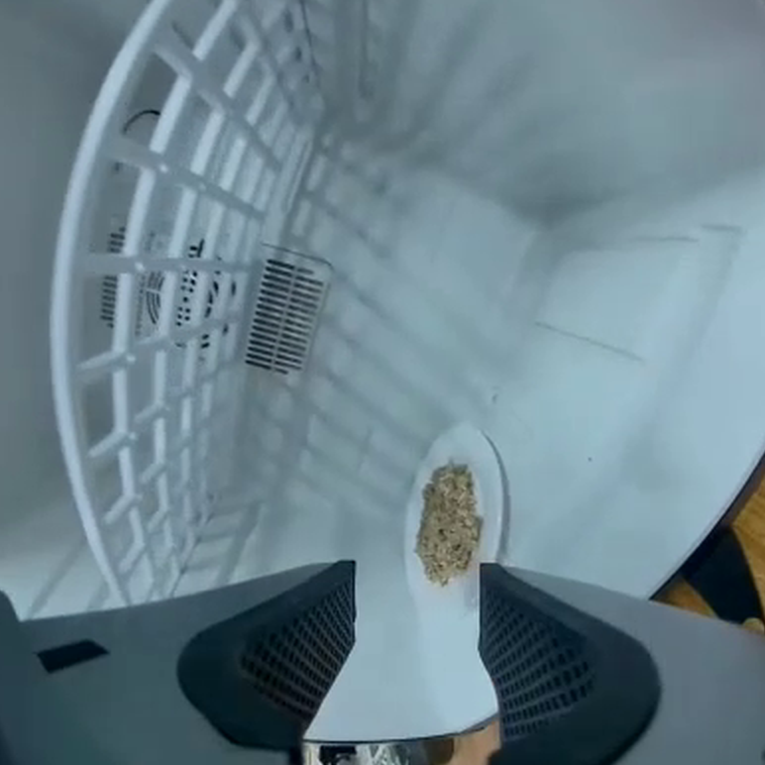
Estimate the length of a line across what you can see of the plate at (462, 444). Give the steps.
Physical size: about 14.3 cm
Edge pixels: (454, 427), (454, 603)
Size in the image = 603 - 427 = 176 px
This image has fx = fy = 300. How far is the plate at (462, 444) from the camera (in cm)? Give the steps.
Depth = focal length * physical size / size in the image = 300 * 14.3 / 176 = 24.4 cm
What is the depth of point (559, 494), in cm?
14.8
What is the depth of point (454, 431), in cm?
26.4
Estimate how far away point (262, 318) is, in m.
0.216
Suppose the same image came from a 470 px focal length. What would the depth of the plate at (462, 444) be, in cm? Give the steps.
Depth = focal length * physical size / size in the image = 470 * 14.3 / 176 = 38.2 cm
